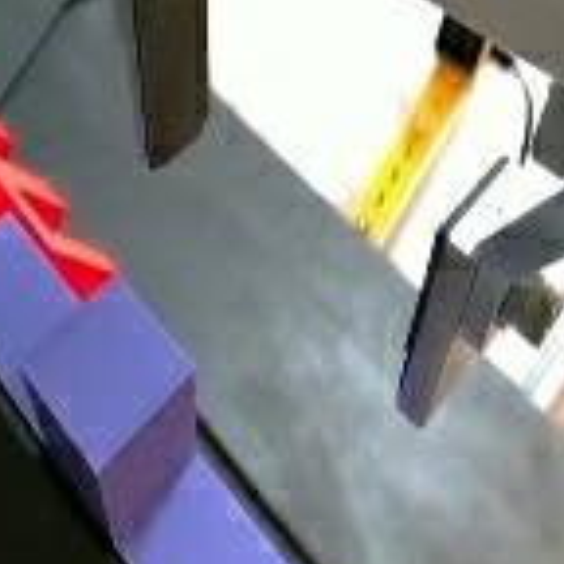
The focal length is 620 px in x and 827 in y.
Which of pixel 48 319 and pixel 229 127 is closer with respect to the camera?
pixel 48 319

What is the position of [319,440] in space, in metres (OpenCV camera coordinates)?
(0.025, 0.080, 0.408)

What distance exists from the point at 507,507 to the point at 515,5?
0.384m

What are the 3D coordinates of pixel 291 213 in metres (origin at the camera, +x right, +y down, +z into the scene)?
(0.007, -0.041, 0.507)

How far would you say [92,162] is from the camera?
506 mm

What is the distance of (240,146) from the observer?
536 millimetres

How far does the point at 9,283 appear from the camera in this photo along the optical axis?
0.621 ft

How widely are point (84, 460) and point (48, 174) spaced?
0.400 metres

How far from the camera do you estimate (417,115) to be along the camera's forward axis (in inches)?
21.61

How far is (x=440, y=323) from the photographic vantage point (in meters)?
0.116

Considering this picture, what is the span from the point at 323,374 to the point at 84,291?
16.9 centimetres

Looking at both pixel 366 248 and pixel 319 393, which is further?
pixel 366 248

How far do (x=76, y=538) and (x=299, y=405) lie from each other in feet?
0.898

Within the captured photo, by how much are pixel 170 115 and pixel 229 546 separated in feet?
0.280

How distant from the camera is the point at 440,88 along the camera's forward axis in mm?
543

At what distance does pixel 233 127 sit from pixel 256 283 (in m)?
0.131

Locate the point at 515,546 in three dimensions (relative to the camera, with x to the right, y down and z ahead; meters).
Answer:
(0.151, 0.129, 0.393)

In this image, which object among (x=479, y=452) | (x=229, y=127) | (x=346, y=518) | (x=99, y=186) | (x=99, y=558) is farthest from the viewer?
(x=229, y=127)

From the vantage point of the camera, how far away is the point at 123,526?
0.154m

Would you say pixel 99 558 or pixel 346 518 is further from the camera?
pixel 346 518

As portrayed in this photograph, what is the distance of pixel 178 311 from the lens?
1.459 ft

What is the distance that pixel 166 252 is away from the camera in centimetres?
47.0

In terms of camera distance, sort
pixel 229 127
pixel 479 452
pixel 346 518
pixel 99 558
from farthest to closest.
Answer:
pixel 229 127 → pixel 479 452 → pixel 346 518 → pixel 99 558
